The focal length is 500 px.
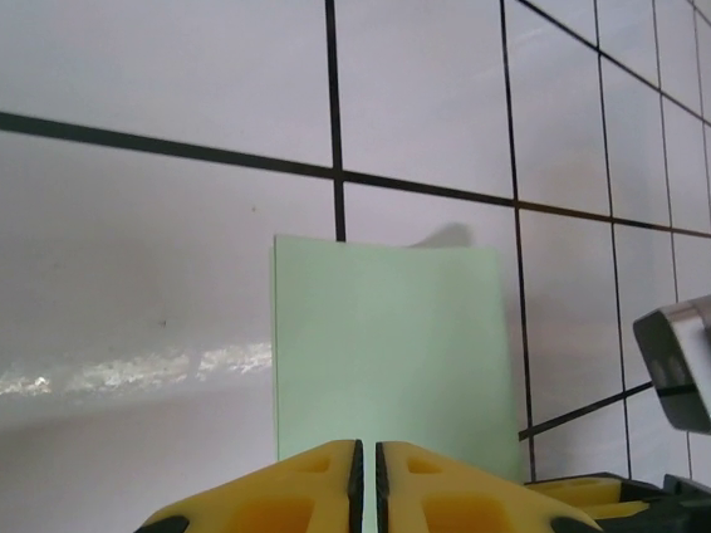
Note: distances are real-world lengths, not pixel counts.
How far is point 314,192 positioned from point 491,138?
0.099m

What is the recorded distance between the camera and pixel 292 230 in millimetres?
143

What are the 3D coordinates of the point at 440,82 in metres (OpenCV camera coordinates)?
(0.033, -0.071, 0.193)

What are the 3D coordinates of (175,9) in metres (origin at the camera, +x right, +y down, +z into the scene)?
(-0.045, -0.065, 0.127)

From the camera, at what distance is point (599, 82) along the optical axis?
0.288 meters

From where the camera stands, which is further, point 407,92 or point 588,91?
point 588,91

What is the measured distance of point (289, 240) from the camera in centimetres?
14.2

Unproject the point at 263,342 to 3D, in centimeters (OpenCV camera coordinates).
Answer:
(-2.5, 2.0, 13.4)

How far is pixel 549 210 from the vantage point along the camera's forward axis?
0.238 metres

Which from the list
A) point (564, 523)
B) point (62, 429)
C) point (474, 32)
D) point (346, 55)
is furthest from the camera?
point (474, 32)

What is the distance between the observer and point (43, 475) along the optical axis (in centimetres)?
9.9

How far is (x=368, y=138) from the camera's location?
16.5 cm

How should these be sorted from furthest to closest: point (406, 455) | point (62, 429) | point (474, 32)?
point (474, 32), point (62, 429), point (406, 455)

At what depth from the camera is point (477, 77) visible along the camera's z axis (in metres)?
0.209

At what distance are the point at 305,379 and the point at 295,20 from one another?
0.106 m

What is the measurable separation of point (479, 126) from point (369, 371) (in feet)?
0.373

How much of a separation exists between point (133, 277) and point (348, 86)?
0.298ft

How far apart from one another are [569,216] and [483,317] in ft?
0.300

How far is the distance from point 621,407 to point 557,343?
0.260ft

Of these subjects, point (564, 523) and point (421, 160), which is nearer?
point (564, 523)

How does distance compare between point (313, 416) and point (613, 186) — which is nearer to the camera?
point (313, 416)

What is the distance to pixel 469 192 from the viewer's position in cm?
19.8

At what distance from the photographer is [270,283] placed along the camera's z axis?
137 mm
